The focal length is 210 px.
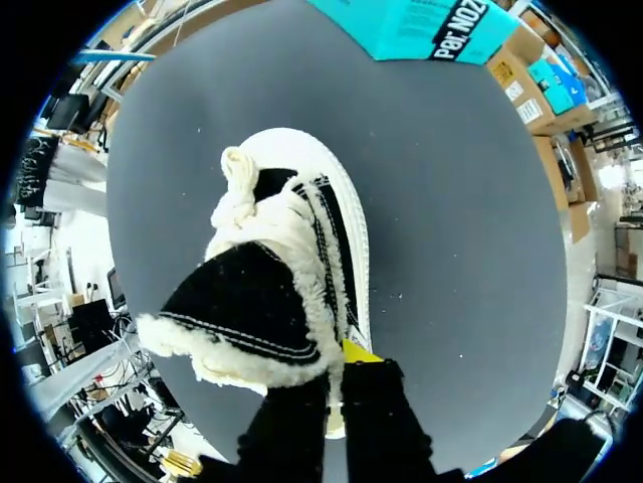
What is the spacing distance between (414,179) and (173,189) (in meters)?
0.27

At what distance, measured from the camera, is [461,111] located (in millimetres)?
185

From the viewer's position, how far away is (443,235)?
0.19 metres

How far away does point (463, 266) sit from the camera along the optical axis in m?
0.19

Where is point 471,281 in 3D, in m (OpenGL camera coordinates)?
(0.149, -0.026, -0.195)

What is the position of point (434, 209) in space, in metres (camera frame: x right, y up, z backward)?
(0.099, 0.047, -0.191)

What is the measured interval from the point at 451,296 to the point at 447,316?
0.02 meters

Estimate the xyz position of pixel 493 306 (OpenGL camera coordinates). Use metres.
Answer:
(0.191, -0.059, -0.197)

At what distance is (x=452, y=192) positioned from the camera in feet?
0.62

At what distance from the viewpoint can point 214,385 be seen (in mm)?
200

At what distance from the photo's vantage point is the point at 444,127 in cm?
18.6

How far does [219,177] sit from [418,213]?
206 mm

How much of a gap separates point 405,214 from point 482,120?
0.638ft

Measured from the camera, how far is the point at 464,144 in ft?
0.61

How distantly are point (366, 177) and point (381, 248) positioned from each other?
68mm

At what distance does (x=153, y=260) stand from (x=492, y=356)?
0.46 m

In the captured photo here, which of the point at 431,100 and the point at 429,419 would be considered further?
the point at 429,419

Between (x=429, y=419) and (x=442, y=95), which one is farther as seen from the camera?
(x=429, y=419)

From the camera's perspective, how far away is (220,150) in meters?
0.18

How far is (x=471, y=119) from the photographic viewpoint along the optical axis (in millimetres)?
185
